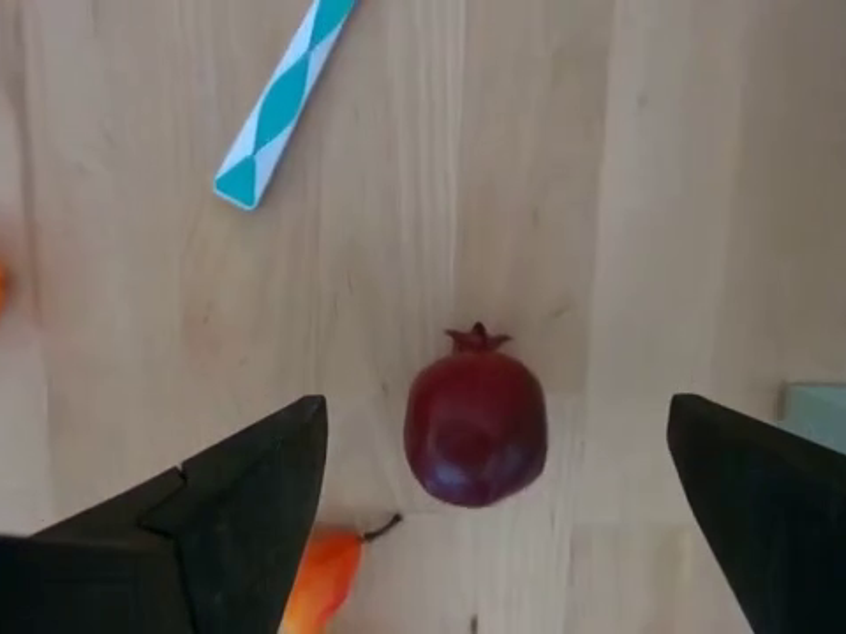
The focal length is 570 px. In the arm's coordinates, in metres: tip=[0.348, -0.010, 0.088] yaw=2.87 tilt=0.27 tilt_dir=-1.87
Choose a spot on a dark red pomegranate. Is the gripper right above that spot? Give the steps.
Dark red pomegranate: pixel (476, 430)
Where the gripper would land: (475, 364)
Offset right in the picture: about 0.000 m
Offset up in the picture: about -0.018 m
Picture right, in the arm's axes = (cos(yaw), sin(yaw)) = (cos(2.87), sin(2.87)) = (-0.963, 0.268)
Picture up, in the arm's axes = (-sin(yaw), cos(yaw)) = (-0.268, -0.963)
Move = offset right * picture right + offset up * picture up = 0.000 * (-0.963, 0.268) + (-0.018) * (-0.268, -0.963) = (0.005, 0.017) m
Target = tip + move = (0.348, -0.010) + (0.005, 0.017) = (0.353, 0.007) m
Distance to move = sqrt(0.005^2 + 0.017^2) = 0.018 m
Lined up (within 0.02 m)? 0.018 < 0.02, so yes
